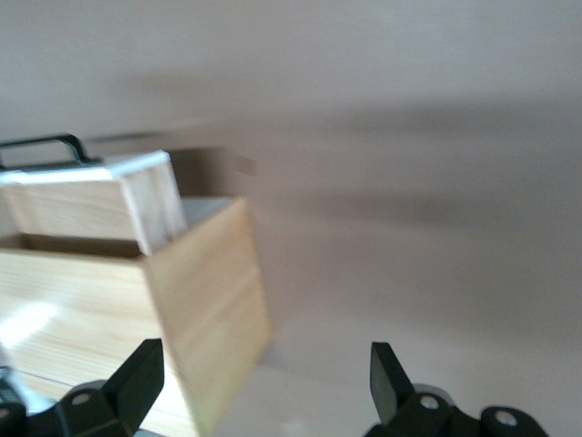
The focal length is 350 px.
Tell me the sideways distance I'd have to cover to line up with the handle.
Left by 0.213 metres
What forward advance puts the fingertips level with the handle?
0.221 metres
Please tell me how far I should go up or down in the tool frame to center on the handle.
Up by 0.102 metres
